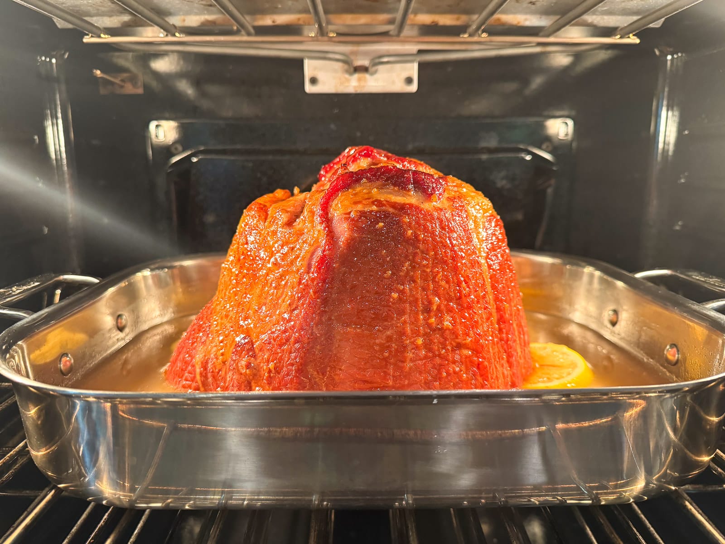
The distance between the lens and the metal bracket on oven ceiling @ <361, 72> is 27.8 inches.
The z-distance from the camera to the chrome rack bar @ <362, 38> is 24.9 inches.
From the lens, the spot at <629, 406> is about 17.3 inches away.
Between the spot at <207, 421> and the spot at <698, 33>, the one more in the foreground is the spot at <207, 421>.
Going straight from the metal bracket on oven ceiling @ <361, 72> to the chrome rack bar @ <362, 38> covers 2.8 inches.
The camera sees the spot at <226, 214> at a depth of 29.6 inches.
